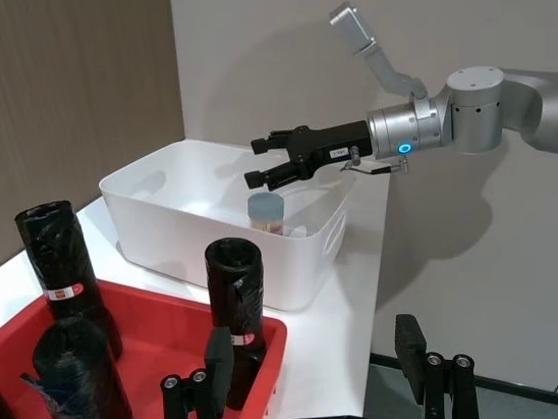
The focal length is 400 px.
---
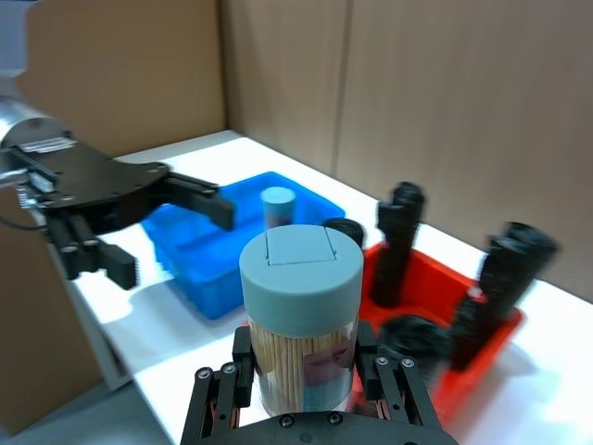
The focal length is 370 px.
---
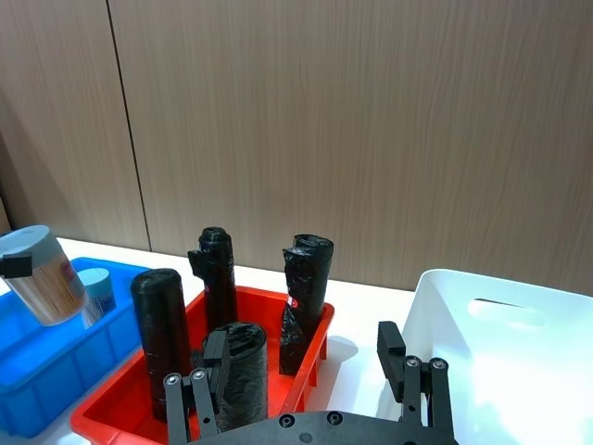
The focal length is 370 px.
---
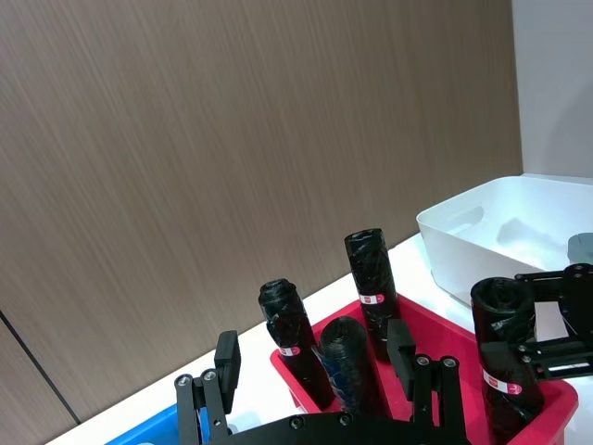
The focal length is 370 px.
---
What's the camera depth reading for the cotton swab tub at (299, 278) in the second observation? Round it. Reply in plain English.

Estimated at 13 cm.

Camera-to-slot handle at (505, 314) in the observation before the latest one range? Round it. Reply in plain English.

Close to 42 cm.

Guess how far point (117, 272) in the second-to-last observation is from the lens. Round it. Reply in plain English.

55 cm.

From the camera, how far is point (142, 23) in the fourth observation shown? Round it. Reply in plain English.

46 cm or so.

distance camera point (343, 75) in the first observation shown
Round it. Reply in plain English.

I'd estimate 81 cm.

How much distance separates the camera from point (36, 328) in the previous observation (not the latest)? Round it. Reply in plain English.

Roughly 51 cm.

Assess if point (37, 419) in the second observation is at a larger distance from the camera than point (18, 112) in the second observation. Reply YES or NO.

YES

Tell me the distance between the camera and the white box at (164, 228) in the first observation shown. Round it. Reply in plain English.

I'd estimate 48 cm.

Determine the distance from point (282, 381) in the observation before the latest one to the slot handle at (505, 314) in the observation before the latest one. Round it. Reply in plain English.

I get 27 cm.

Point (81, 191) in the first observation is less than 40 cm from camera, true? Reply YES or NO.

NO

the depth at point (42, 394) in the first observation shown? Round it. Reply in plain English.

It's about 22 cm away.

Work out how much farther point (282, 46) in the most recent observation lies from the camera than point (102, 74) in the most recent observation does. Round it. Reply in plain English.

9 cm more distance.

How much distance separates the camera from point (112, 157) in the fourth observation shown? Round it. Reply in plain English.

Looks like 47 cm.

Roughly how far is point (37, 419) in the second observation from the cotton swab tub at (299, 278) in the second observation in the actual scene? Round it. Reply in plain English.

Somewhere around 119 cm.

